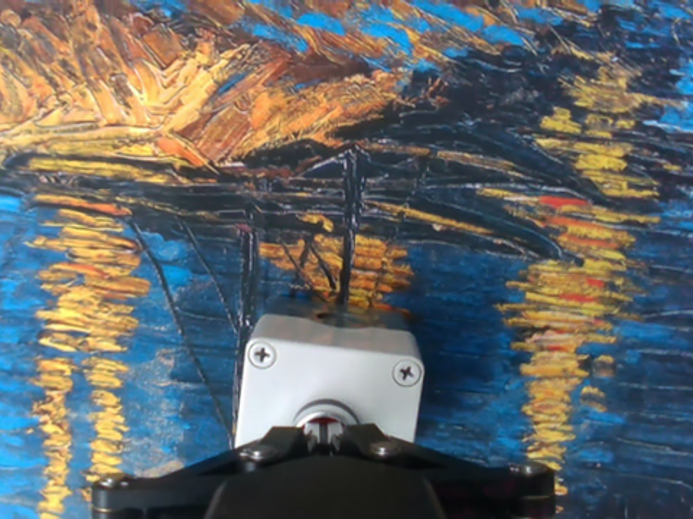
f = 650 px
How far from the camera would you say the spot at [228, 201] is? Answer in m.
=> Approximately 0.340 m.
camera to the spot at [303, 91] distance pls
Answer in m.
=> Roughly 0.330 m.
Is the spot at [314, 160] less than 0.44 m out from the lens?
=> yes
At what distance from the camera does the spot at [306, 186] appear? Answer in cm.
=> I'd say 33.9 cm.
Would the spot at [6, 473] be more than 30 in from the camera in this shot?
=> no
